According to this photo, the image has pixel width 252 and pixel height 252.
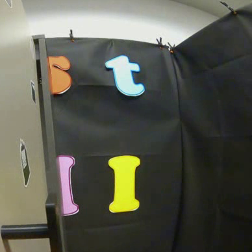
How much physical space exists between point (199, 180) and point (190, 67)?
0.647m

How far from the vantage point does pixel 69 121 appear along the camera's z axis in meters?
0.887

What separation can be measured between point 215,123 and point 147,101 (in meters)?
0.341

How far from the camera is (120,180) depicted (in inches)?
35.72

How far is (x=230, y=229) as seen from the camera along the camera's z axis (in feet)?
2.436

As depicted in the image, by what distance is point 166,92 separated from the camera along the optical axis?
1.098 metres

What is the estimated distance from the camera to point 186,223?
0.951 meters

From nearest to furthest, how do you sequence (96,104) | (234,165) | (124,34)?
(234,165) < (96,104) < (124,34)

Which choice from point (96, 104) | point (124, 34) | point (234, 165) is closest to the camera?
point (234, 165)

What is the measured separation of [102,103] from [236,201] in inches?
29.65

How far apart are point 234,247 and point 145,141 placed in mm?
680

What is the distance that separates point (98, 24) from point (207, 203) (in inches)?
46.73

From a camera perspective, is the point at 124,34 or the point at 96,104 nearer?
the point at 96,104

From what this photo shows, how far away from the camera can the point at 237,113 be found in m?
0.825

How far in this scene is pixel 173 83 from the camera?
1.131 m

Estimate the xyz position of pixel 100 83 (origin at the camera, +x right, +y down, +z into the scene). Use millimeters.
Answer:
(-108, -229, 977)

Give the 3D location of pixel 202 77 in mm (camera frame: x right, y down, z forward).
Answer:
(395, -295, 999)

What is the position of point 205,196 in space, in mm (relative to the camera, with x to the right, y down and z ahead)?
(392, 344, 914)

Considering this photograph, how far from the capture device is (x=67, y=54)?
96.3cm

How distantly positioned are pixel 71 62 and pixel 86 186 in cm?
65.9

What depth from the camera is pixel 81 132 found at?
0.893 meters

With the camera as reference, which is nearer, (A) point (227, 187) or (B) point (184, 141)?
(A) point (227, 187)
